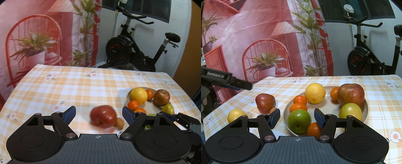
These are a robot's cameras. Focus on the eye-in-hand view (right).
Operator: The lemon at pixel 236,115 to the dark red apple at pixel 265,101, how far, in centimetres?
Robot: It comes to 9.1 cm.
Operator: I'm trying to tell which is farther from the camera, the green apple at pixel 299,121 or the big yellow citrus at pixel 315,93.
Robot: It's the big yellow citrus.
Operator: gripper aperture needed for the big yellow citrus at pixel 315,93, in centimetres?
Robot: 5.4 cm, roughly.
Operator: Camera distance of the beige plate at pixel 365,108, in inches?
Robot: 6.1 in.
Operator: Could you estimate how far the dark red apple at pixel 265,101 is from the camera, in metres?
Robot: The depth is 0.236 m.
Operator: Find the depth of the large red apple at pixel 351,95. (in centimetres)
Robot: 16.1 cm, roughly.
